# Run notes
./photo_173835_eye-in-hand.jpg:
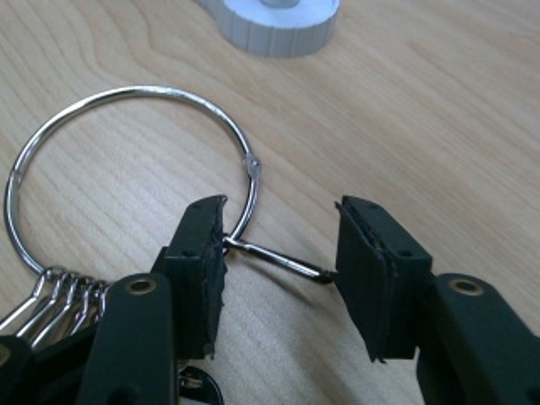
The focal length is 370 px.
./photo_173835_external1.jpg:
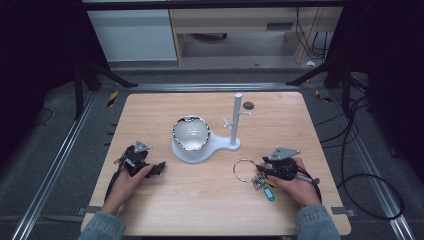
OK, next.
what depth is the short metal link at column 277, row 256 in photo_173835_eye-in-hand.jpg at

~0.117 m.

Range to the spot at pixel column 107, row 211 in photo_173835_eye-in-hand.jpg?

~0.120 m.

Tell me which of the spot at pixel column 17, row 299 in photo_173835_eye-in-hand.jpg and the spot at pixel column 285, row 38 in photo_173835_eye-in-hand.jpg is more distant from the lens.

The spot at pixel column 285, row 38 in photo_173835_eye-in-hand.jpg.

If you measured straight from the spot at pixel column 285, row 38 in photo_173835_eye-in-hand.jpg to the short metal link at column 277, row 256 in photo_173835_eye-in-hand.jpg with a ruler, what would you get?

~0.103 m.

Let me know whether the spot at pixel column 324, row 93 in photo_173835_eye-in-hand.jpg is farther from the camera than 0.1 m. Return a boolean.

True

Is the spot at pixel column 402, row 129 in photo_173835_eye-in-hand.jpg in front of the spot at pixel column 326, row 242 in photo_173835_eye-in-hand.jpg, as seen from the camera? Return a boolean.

False

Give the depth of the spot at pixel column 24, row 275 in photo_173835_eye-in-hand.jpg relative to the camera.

~0.106 m.

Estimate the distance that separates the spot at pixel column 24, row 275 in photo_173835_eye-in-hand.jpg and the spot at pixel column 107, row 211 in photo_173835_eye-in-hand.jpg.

~0.030 m.

